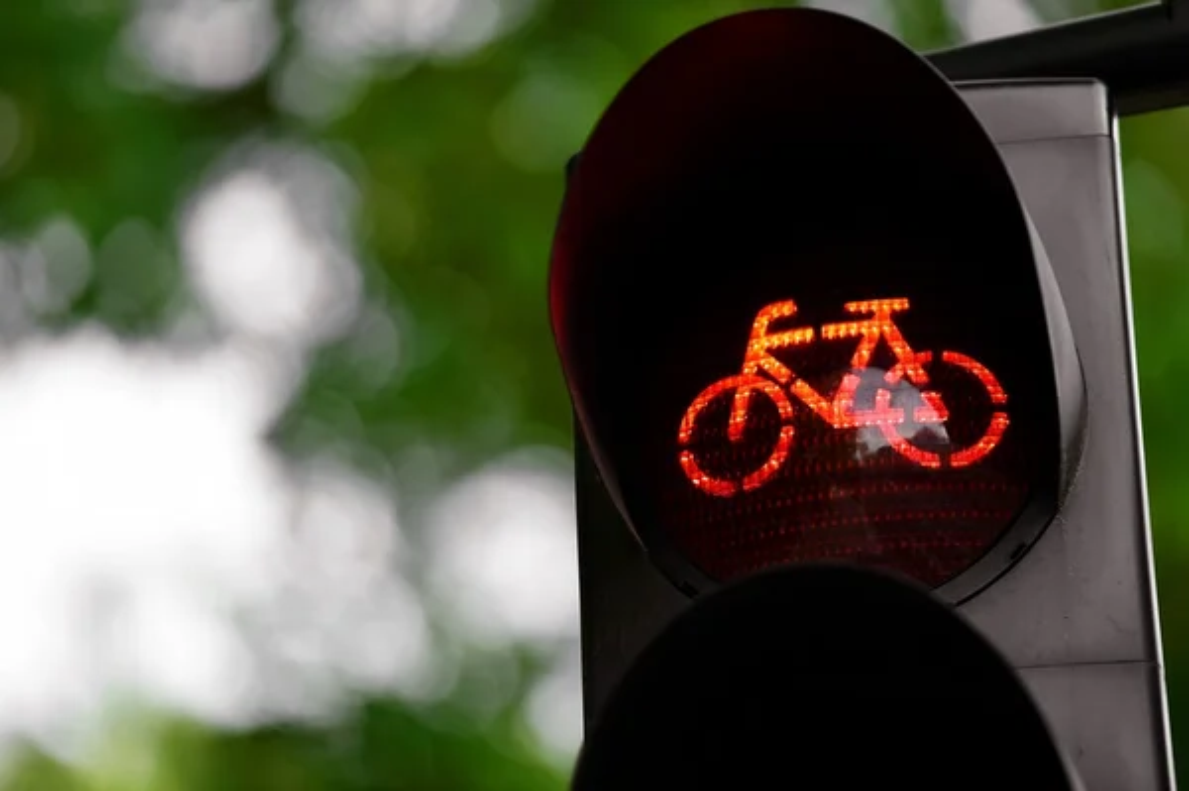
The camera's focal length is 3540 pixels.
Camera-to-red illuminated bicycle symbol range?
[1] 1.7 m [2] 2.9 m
1
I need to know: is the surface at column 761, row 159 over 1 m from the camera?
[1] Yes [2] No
1
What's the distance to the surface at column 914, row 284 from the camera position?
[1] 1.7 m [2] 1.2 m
1
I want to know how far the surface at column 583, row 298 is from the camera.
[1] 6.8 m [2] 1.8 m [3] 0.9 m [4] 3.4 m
2
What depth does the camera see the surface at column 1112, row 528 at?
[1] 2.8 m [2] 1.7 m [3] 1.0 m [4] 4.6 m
2
